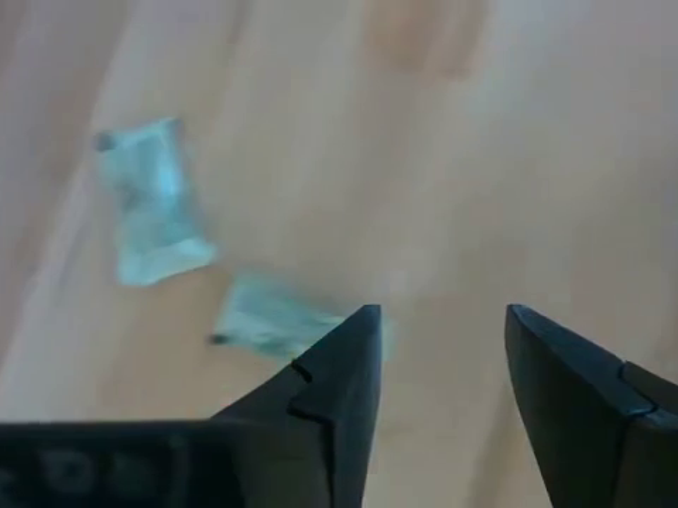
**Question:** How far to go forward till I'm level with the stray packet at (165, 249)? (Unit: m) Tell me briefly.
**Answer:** Roughly 0.056m.

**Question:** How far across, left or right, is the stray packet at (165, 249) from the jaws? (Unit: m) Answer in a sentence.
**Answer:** It's 0.096m left.

